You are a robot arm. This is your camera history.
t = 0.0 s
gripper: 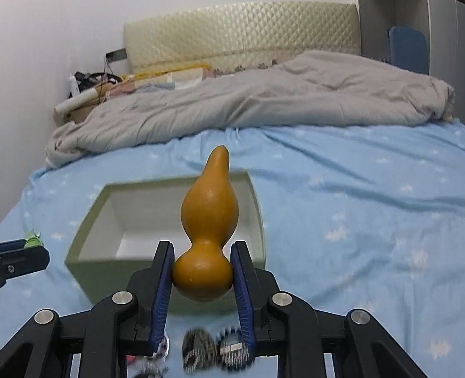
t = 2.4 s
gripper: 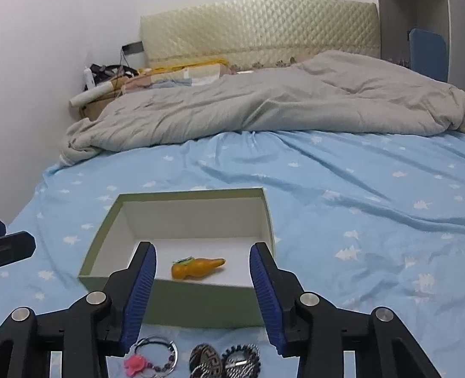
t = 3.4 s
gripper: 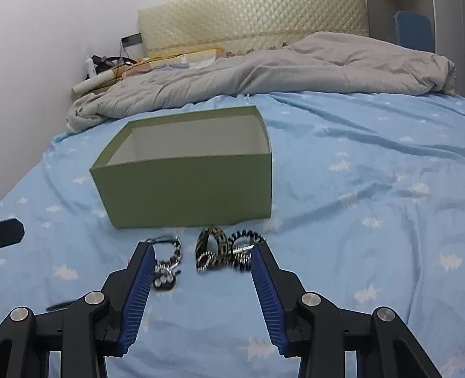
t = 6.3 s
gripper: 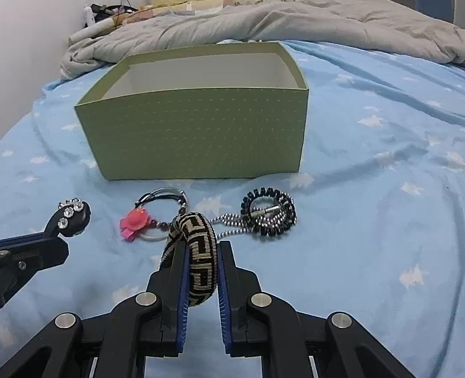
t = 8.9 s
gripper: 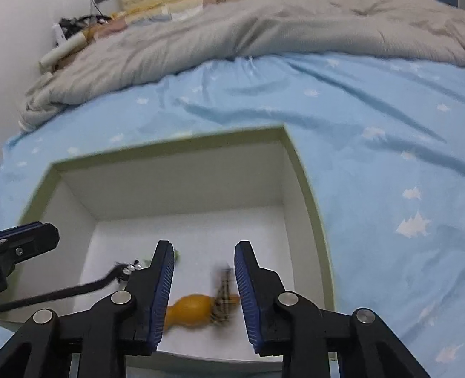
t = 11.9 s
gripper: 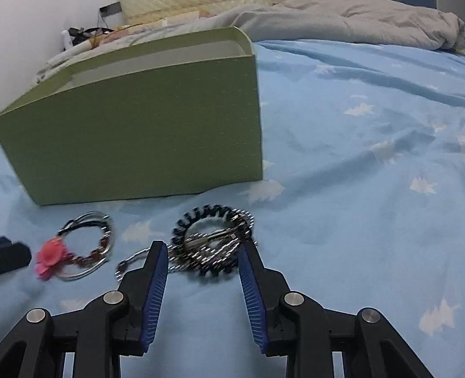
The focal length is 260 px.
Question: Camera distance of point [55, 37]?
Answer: 124.7cm.

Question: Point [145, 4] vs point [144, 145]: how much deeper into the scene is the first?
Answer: 121.1cm.

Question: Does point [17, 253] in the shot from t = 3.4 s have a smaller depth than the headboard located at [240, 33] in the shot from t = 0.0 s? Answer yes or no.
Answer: Yes.

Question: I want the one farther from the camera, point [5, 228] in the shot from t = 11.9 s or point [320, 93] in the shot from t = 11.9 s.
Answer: Point [320, 93] in the shot from t = 11.9 s.

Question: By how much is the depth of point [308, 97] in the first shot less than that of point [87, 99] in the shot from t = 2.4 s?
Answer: 64.8cm.

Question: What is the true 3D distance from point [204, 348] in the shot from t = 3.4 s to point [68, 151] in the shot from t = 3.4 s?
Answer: 71.0cm.

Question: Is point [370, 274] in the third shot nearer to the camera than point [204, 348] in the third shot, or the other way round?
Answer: Point [204, 348] in the third shot.

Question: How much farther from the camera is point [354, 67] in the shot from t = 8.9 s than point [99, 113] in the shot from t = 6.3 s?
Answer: 23.9cm.

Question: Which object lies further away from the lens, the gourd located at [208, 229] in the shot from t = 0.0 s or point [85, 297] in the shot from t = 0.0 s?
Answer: Point [85, 297] in the shot from t = 0.0 s.

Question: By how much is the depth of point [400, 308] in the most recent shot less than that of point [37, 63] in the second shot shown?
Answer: 92.8cm.

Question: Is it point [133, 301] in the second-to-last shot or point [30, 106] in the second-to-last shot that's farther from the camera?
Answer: Point [30, 106] in the second-to-last shot.

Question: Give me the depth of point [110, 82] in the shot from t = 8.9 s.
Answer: 56.4cm.

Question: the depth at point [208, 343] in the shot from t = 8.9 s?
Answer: 20.3cm.

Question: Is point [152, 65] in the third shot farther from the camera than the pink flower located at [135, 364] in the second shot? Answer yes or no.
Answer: Yes.

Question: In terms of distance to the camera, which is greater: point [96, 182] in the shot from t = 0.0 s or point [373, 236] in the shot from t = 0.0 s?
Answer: Point [96, 182] in the shot from t = 0.0 s.

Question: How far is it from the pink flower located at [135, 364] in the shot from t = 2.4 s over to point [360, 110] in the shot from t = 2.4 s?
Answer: 87.5cm.

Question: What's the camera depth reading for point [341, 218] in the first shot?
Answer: 44.4cm.

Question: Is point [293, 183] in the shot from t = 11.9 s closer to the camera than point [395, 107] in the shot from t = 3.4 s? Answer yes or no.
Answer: Yes.

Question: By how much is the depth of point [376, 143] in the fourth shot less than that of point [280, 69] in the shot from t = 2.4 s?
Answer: 96.6cm.

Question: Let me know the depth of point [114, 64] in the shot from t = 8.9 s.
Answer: 59.9cm.

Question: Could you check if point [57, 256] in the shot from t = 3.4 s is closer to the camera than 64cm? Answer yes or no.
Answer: Yes.

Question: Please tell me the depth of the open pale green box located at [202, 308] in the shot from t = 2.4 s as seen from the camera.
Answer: 29.2cm.

